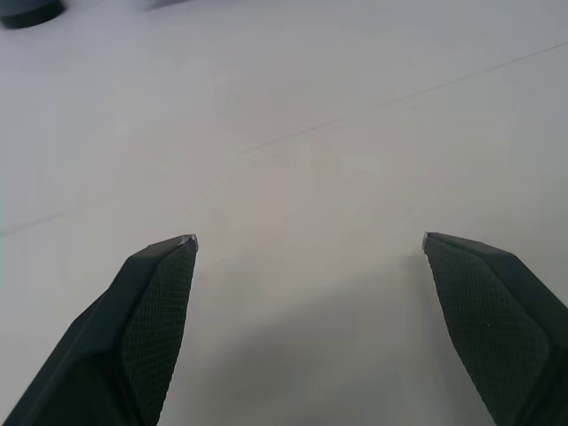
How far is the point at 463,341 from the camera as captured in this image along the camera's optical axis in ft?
0.265

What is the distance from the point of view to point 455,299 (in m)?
0.085

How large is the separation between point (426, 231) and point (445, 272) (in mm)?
20

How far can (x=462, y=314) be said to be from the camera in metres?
0.081

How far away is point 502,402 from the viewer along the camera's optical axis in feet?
0.217

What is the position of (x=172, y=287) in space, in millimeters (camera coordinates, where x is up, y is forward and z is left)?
(-17, 81, 26)

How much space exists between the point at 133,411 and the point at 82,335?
0.054 feet

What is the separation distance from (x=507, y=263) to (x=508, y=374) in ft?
0.071

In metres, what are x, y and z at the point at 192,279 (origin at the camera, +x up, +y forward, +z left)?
(-0.017, 0.093, 0.024)

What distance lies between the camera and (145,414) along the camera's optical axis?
0.212 feet

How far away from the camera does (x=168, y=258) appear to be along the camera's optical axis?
7.9 cm

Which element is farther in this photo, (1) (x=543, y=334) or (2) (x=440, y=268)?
(2) (x=440, y=268)

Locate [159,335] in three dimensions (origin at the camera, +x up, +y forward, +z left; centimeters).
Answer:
(-2.5, 7.1, 2.6)

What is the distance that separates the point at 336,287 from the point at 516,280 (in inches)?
1.83

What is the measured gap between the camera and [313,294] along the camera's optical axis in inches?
3.97

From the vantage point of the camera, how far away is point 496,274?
0.227 ft

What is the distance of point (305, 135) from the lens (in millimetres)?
168

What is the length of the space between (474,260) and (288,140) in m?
0.108
